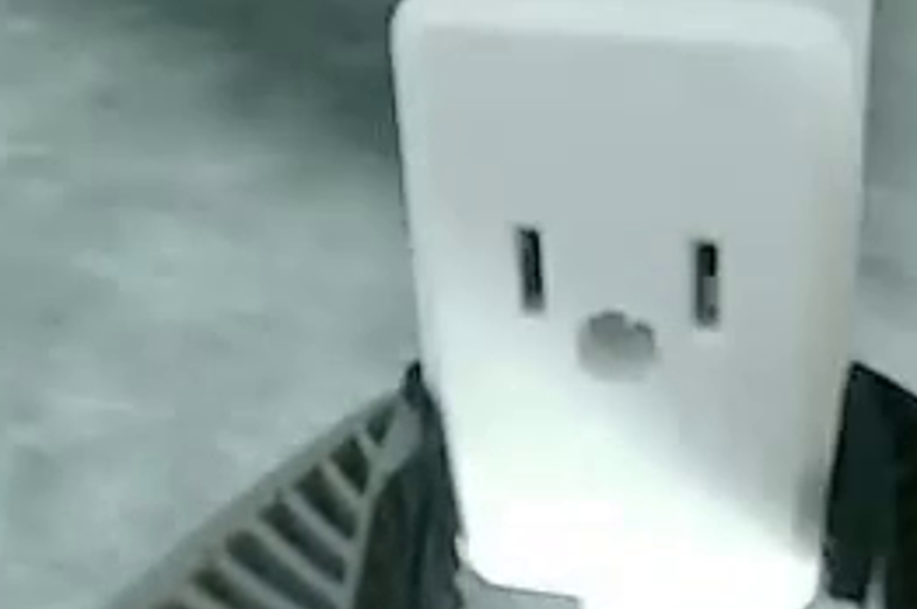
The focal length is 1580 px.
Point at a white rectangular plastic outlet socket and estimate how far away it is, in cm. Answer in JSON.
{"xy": [628, 85], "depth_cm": 9.6}
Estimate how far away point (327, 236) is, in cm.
13.6
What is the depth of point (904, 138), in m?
0.130
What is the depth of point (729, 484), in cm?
10.7
